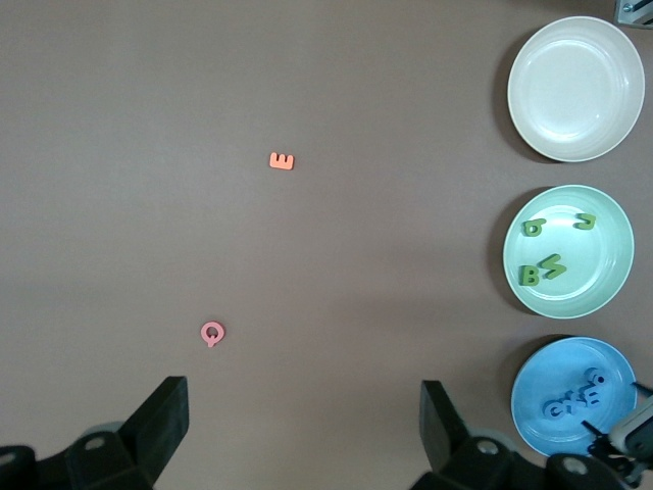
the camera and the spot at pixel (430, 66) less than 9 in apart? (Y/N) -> N
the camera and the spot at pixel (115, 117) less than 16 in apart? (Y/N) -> N
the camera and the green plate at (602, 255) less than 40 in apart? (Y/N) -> Y
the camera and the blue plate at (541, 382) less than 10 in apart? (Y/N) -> N
